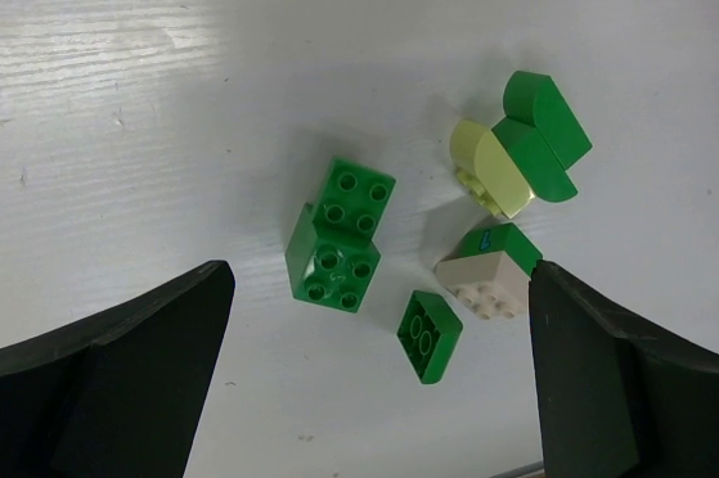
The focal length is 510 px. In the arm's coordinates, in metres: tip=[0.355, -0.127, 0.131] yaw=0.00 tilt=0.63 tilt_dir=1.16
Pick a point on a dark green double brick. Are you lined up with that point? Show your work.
Dark green double brick: at (338, 234)
Spot straight below the gripper: (316, 195)
Offset right in the picture ≈ 0.008 m
Offset up in the picture ≈ -0.016 m
Picture right, in the arm's axes = (cos(yaw), sin(yaw)) = (cos(0.00), sin(0.00)) = (1.000, 0.000)
Picture up, in the arm's axes = (-sin(yaw), cos(yaw)) = (0.000, 1.000)
Move = offset right × picture right + offset up × picture up = 0.008 × (1.000, 0.000) + (-0.016) × (0.000, 1.000) = (0.008, -0.016) m
New position = tip + move = (0.355, -0.127) + (0.008, -0.016) = (0.363, -0.143) m
Length of the move = √(0.008² + (-0.016)²) = 0.018 m
Lined up (within 0.02 m)? 0.018 < 0.02, so yes
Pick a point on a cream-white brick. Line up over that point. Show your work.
Cream-white brick: at (485, 284)
Spot straight below the gripper: (316, 195)
Offset right in the picture ≈ 0.082 m
Offset up in the picture ≈ -0.049 m
Picture right, in the arm's axes = (cos(yaw), sin(yaw)) = (cos(0.00), sin(0.00)) = (1.000, 0.000)
Picture up, in the arm's axes = (-sin(yaw), cos(yaw)) = (0.000, 1.000)
Move = offset right × picture right + offset up × picture up = 0.082 × (1.000, 0.000) + (-0.049) × (0.000, 1.000) = (0.082, -0.049) m
New position = tip + move = (0.355, -0.127) + (0.082, -0.049) = (0.437, -0.176) m
Length of the move = √(0.082² + (-0.049)²) = 0.096 m
Lined up already (within 0.02 m)? 0.096 ≥ 0.02, so no
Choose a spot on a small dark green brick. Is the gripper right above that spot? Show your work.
Small dark green brick: at (428, 334)
Spot straight below the gripper: (316, 195)
Offset right in the picture ≈ 0.058 m
Offset up in the picture ≈ -0.083 m
Picture right, in the arm's axes = (cos(yaw), sin(yaw)) = (cos(0.00), sin(0.00)) = (1.000, 0.000)
Picture up, in the arm's axes = (-sin(yaw), cos(yaw)) = (0.000, 1.000)
Move = offset right × picture right + offset up × picture up = 0.058 × (1.000, 0.000) + (-0.083) × (0.000, 1.000) = (0.058, -0.083) m
New position = tip + move = (0.355, -0.127) + (0.058, -0.083) = (0.413, -0.210) m
Length of the move = √(0.058² + (-0.083)²) = 0.101 m
Lined up (within 0.02 m)? 0.101 ≥ 0.02, so no
